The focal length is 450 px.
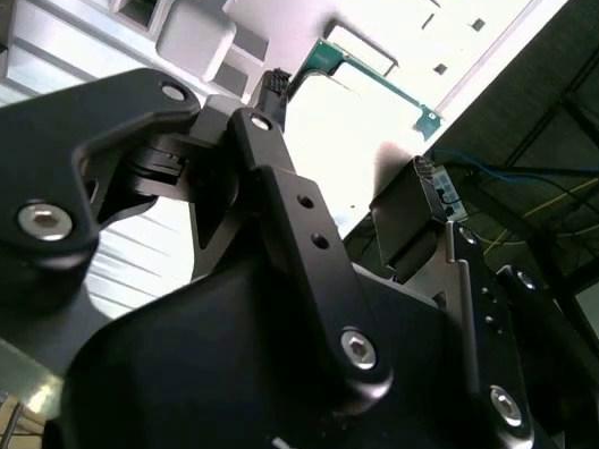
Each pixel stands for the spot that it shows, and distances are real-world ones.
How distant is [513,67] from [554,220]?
59.7 cm

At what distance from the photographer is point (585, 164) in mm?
1346

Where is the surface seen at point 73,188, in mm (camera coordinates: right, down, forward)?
(-35, -6, 70)

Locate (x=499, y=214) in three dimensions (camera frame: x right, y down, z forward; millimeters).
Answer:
(652, -31, 1454)

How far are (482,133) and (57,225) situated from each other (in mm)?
1375

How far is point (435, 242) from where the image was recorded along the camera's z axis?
0.133m

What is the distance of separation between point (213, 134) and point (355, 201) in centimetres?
7.1

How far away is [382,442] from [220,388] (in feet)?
0.087

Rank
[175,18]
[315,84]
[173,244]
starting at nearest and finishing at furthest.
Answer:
[315,84] < [175,18] < [173,244]

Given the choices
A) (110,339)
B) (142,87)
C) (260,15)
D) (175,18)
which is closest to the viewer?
(110,339)

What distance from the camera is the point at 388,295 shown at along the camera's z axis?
0.095 meters

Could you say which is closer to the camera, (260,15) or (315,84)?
(315,84)

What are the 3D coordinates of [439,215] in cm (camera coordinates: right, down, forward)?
(4.3, -0.3, 13.9)

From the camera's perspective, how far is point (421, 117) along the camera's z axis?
0.508 ft

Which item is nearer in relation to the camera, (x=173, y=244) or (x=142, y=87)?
(x=142, y=87)

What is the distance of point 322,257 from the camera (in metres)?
0.081

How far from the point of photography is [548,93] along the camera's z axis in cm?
120.5

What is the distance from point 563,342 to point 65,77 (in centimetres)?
39.2

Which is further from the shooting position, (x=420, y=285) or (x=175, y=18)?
(x=175, y=18)

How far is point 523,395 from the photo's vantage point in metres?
0.080

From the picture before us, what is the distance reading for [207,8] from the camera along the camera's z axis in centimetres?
20.2

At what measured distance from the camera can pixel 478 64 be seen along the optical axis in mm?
354
